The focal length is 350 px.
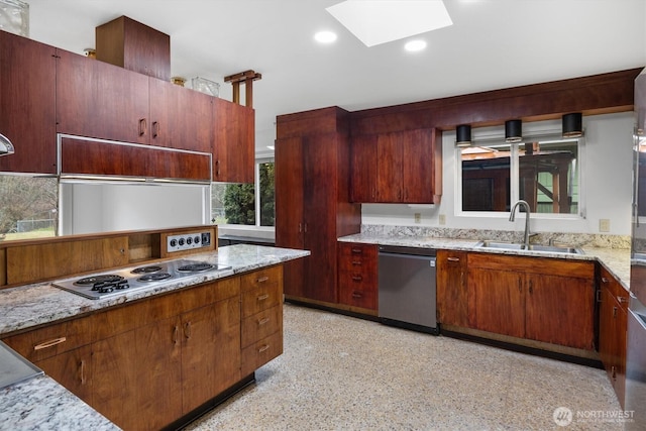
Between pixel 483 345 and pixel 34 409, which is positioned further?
pixel 483 345

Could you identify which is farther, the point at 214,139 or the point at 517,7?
the point at 214,139

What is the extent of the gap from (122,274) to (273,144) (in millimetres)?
3507

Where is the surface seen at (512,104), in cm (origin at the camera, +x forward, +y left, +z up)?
(338, -181, 106)

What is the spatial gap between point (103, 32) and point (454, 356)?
139 inches

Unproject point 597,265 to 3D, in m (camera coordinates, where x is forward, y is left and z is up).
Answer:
(2.78, -2.16, -0.40)

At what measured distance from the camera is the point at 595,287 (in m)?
2.77

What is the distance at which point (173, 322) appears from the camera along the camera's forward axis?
1.90m

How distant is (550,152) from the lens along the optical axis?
3570 millimetres

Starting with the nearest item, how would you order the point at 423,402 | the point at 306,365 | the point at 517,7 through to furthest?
1. the point at 517,7
2. the point at 423,402
3. the point at 306,365

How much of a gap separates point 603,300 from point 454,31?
2.20 metres

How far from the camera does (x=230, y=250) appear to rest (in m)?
2.96

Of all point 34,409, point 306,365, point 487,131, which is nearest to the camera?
point 34,409

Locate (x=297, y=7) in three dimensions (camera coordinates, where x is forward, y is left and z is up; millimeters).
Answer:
(1973, 144, 1162)

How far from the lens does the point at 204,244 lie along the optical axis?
2.88 m

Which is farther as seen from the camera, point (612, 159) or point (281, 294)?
point (612, 159)

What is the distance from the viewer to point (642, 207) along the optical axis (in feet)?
4.53

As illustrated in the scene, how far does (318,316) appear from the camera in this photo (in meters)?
4.04

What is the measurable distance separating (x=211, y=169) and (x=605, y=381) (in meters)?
3.31

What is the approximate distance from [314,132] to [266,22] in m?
2.08

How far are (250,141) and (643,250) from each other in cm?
260

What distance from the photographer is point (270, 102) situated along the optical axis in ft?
12.9

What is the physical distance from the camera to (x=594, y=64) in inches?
108
